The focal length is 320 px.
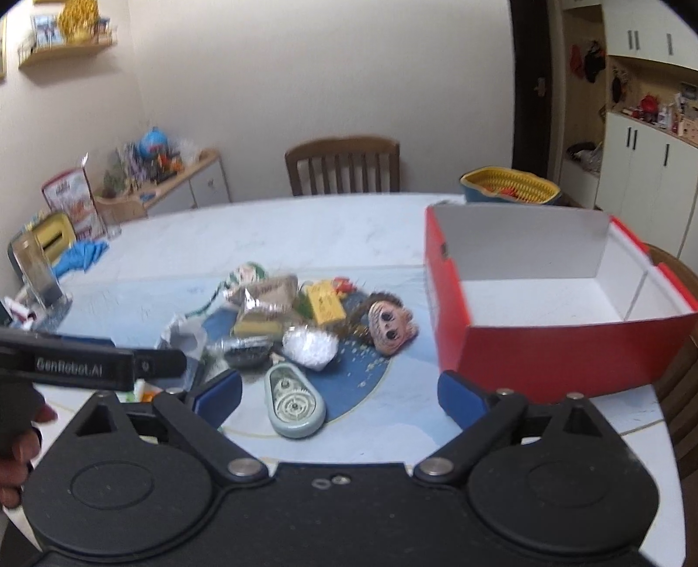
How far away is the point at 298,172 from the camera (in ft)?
4.01

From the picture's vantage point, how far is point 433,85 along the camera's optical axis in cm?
105.8

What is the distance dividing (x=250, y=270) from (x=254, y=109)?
1.09 m

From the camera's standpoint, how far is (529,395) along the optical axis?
0.24 meters

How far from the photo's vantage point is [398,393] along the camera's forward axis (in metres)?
0.29

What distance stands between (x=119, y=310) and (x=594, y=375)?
645 millimetres

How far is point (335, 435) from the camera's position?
264mm

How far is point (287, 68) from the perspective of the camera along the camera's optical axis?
105.1 centimetres

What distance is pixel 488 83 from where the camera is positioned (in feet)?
3.33

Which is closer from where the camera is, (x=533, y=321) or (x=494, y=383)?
(x=494, y=383)

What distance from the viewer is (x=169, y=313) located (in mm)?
428

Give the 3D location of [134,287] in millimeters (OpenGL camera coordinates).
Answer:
(-378, 18, -504)

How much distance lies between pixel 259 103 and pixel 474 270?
3.902 ft

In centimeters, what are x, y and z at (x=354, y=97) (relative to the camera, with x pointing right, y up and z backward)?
(4.6, 80.0, -111.9)

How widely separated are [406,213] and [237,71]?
1056 mm

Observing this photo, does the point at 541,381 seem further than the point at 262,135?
No

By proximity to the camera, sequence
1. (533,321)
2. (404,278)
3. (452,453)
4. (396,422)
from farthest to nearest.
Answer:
(404,278), (533,321), (396,422), (452,453)

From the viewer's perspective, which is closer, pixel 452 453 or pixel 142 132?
pixel 452 453

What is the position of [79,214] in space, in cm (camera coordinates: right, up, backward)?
(-75.4, 23.7, -67.9)

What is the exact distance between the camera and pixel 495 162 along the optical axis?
1226 mm

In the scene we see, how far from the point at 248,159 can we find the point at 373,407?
1320 millimetres

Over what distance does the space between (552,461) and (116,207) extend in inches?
42.76

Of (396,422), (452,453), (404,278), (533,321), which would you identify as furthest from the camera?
(404,278)
